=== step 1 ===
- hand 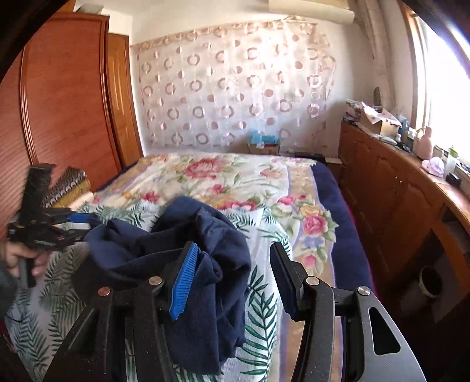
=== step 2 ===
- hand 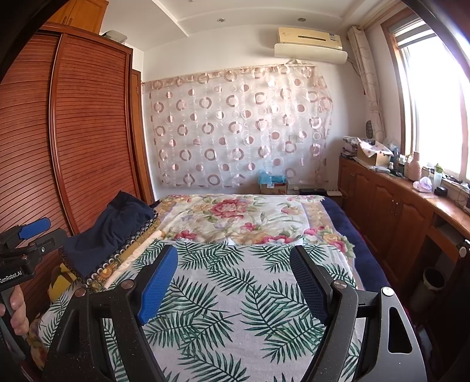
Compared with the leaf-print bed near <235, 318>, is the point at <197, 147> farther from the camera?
yes
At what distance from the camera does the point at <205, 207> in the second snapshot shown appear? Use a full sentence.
Measured from the camera, the point at <205, 207> in the second snapshot shown is 1.4 m away.
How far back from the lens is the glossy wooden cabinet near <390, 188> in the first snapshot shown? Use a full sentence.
The glossy wooden cabinet near <390, 188> in the first snapshot shown is at a depth of 0.8 m.
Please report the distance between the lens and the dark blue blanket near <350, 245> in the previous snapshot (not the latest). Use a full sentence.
Relative to the camera, the dark blue blanket near <350, 245> in the previous snapshot (not the latest) sits at a depth of 0.6 m.
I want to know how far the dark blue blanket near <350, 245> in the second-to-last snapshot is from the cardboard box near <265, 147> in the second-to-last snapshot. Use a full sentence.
The real-world distance between the dark blue blanket near <350, 245> in the second-to-last snapshot and the cardboard box near <265, 147> in the second-to-last snapshot is approximately 1.3 m.
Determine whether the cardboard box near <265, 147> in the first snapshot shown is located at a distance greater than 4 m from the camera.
no
